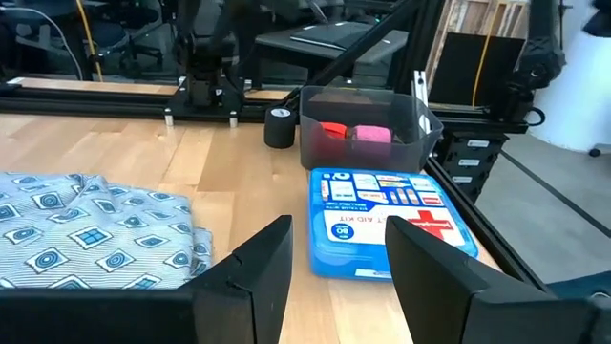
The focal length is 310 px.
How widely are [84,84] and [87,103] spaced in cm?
12.5

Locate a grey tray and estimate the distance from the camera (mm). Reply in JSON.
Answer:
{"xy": [368, 135], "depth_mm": 443}

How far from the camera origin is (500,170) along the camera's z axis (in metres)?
2.159

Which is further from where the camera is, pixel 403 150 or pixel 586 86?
pixel 586 86

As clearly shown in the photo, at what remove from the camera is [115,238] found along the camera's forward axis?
9.19 inches

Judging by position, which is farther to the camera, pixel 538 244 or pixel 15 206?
pixel 538 244

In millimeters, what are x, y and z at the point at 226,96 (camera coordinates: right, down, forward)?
(-147, -143, 557)

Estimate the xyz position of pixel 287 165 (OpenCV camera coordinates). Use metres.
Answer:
(-0.030, -0.013, 0.448)

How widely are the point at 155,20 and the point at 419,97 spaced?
2.522 metres

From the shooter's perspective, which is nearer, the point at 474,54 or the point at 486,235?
the point at 486,235

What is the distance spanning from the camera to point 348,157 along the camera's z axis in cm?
41.0

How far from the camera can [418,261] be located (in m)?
0.080

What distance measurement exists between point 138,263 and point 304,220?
0.178 metres

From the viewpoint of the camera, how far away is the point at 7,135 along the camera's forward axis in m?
0.427

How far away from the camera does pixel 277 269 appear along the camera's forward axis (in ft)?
0.257

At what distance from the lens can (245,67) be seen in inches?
35.81

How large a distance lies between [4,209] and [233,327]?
0.297 metres

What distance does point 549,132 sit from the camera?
256.8 centimetres
